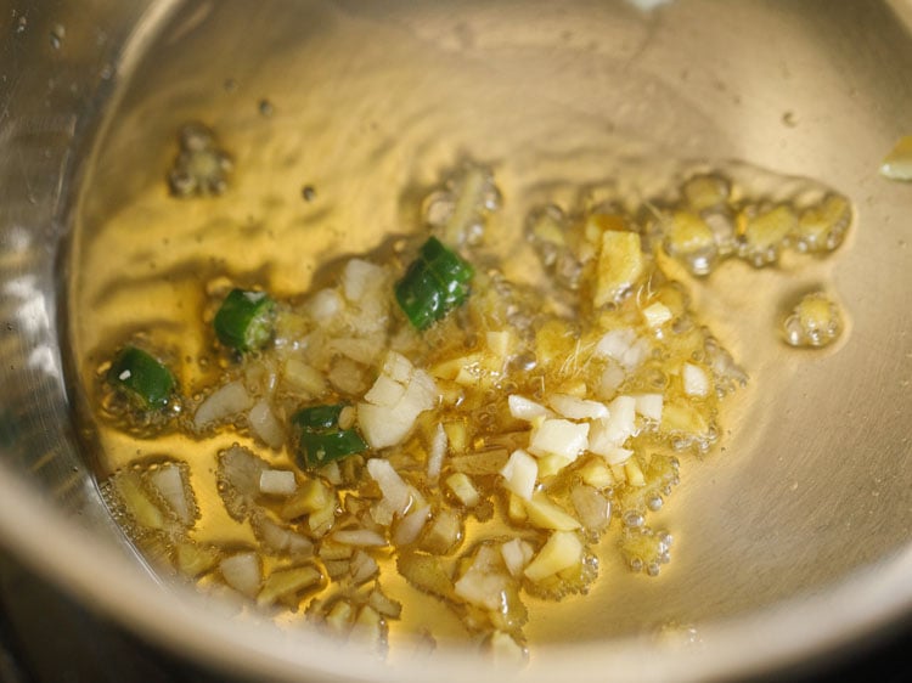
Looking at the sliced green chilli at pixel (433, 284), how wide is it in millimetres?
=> Just about 9mm.
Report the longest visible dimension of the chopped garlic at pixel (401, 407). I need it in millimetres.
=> It comes to about 12mm.
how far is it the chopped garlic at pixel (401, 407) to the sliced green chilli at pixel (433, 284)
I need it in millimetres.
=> It's about 19mm.
